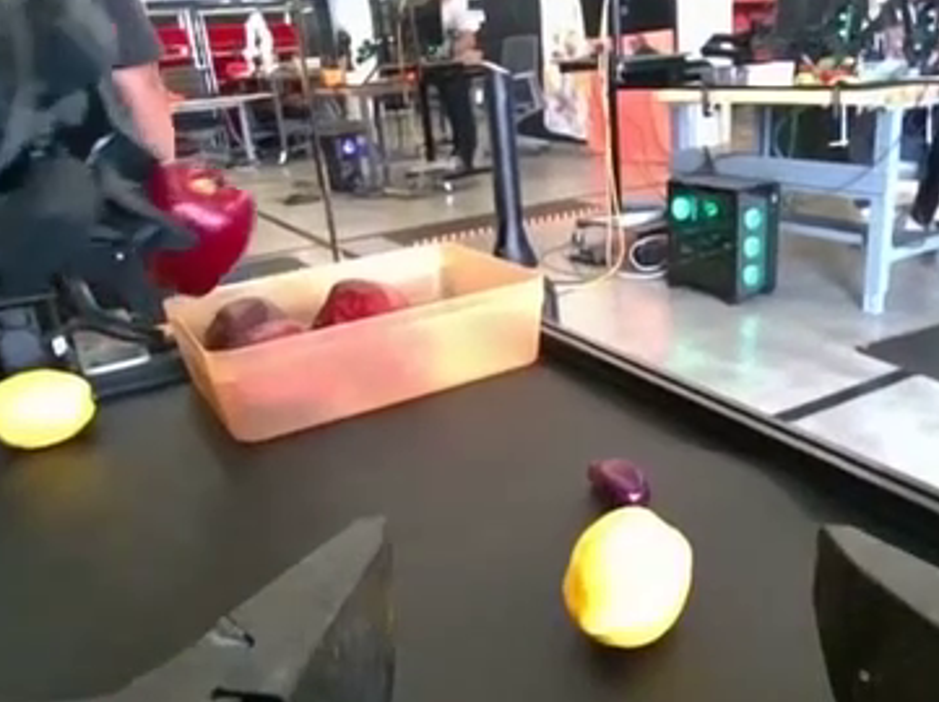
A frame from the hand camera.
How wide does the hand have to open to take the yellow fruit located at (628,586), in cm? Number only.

5.7

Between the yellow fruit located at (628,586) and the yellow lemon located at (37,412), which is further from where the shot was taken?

yellow lemon

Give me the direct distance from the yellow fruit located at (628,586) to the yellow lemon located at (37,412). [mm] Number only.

463

